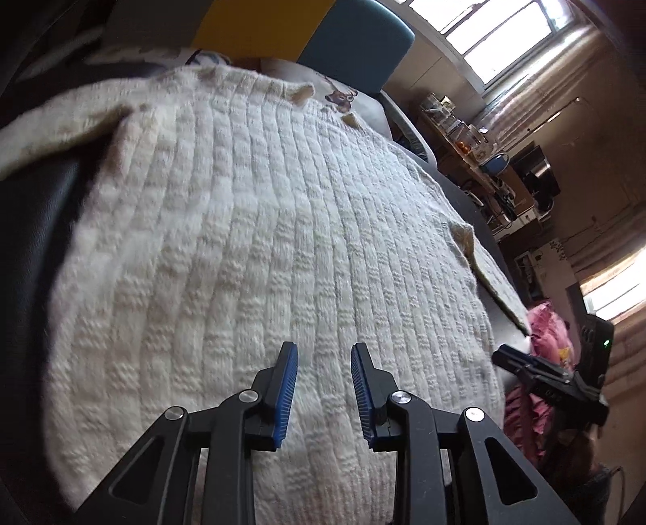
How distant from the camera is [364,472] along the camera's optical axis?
118 millimetres

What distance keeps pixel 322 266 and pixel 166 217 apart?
0.356 feet

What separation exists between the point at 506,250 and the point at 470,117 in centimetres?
166.7

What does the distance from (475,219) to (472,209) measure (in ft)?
0.185

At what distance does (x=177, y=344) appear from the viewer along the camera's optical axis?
9.9 cm

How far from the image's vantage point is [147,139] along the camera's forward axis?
4.75 inches

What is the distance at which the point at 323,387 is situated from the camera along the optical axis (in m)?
0.134

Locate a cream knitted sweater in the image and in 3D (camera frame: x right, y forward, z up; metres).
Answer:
[250,226], at (-0.046, 0.152, 0.035)

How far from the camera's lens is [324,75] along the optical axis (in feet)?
1.988

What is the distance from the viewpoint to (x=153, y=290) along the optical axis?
102mm

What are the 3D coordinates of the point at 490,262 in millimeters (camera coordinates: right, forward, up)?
(361, 446, 41)

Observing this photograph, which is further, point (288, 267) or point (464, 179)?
point (464, 179)

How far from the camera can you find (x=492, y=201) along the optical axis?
1.364 metres

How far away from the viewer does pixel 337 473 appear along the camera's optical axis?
11.0 cm

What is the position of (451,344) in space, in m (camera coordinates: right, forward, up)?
(0.128, 0.218, -0.062)

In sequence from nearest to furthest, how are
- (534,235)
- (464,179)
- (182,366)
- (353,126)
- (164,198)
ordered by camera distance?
(182,366) < (164,198) < (353,126) < (464,179) < (534,235)

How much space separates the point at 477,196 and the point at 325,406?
5.116ft

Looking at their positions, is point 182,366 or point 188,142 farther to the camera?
point 188,142
